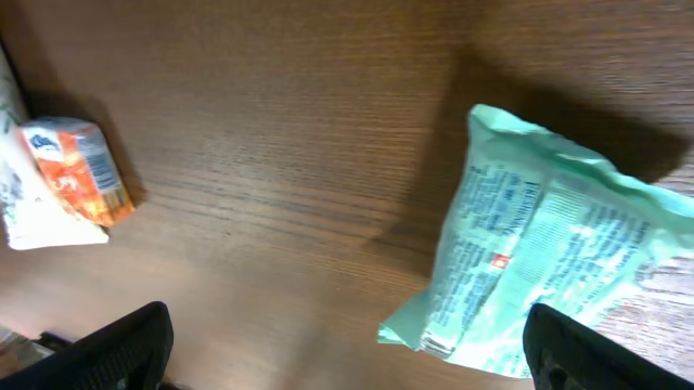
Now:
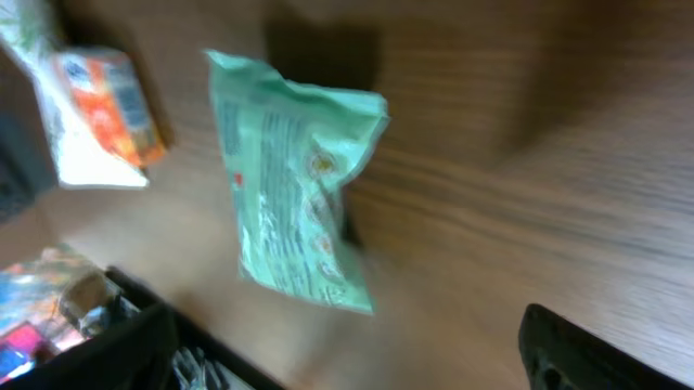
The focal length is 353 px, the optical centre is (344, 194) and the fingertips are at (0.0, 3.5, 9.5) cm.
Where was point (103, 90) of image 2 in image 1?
[73, 159]
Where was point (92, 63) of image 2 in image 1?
[61, 135]
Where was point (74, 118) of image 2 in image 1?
[37, 186]
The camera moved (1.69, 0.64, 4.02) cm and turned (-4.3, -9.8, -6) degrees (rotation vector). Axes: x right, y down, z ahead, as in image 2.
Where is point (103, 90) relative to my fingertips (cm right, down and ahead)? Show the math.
Same point in image 1: (73, 159)
Lens distortion: small
With the camera's turn undone = (73, 159) rotated by (4.3, 9.8, 6) degrees = (162, 114)
Shift in x = 162 - 103 = 59 px
Pixels from centre = 162 - 344 = -182 px
Depth = (focal length × move right - pixels from centre × move ahead) / shift = (353 × 1.69 - (-182) × 4.02) / 59 = (596.57 - (-731.64)) / 59 = 1328.21 / 59 = 22.5 cm
Right of the camera ≈ -15.5 cm
Down from the camera ≈ -6.7 cm
From the fingertips = (right, down, depth) - fingertips = (-15.5, -6.7, 22.5) - (0.0, 3.5, 9.5) = (-15.5, -10.2, 13.0) cm
If I closed now, would that point be between the fingertips? no
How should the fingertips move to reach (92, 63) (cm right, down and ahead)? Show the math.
Same point in image 1: (61, 135)
Lens distortion: small
With the camera's turn undone = (61, 135) rotated by (4.3, 9.8, 6) degrees = (153, 92)
Shift in x = 153 - 92 = 61 px
Pixels from centre = 153 - 344 = -191 px
Depth = (focal length × move right - pixels from centre × move ahead) / shift = (353 × 1.69 - (-191) × 4.02) / 61 = (596.57 - (-767.82)) / 61 = 1364.39 / 61 = 22.4 cm
Right of the camera ≈ -16.2 cm
Down from the camera ≈ -8.4 cm
From the fingertips = (right, down, depth) - fingertips = (-16.2, -8.4, 22.4) - (0.0, 3.5, 9.5) = (-16.2, -11.9, 12.9) cm
If I closed now, would that point be between the fingertips? no
